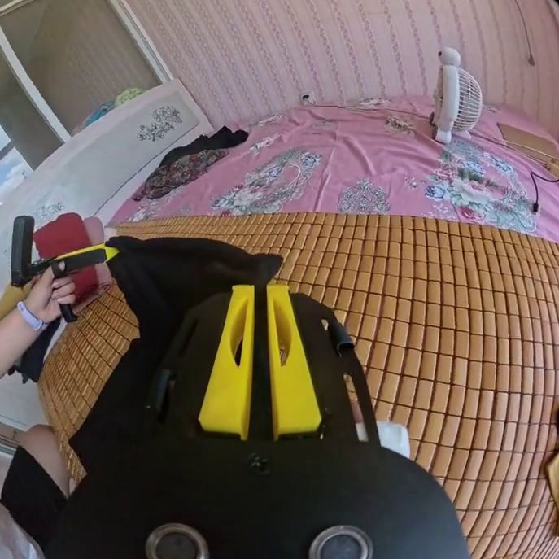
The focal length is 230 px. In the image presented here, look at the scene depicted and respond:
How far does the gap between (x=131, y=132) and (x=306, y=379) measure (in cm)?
164.2

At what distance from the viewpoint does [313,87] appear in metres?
1.119

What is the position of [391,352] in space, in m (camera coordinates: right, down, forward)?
(0.163, 0.103, 0.297)

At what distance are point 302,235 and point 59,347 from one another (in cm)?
90.5

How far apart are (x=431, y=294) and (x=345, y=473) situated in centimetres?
36.9

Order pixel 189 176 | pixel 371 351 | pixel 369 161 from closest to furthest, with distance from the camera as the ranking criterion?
pixel 371 351, pixel 369 161, pixel 189 176

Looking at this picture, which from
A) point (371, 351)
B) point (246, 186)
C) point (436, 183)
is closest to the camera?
point (371, 351)

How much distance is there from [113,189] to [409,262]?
145.2 centimetres

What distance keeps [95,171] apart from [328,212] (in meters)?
1.294

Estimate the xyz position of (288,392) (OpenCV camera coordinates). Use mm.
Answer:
(3, 35, 66)

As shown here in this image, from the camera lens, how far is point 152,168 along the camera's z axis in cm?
121.6

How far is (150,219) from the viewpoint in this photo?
861 millimetres

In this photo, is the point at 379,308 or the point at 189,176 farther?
the point at 189,176

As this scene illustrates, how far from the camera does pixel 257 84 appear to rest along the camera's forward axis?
3.898ft

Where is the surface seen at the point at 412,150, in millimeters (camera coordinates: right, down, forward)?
(417, -395, 577)

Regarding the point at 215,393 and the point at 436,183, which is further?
the point at 436,183

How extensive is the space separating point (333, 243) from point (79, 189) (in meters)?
1.330

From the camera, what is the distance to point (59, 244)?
21.44 inches

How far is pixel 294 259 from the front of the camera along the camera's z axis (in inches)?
18.07

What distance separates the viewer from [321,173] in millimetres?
630

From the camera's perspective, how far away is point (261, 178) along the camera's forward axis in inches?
29.07

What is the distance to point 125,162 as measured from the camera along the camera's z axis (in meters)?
1.067

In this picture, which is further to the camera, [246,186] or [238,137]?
[238,137]
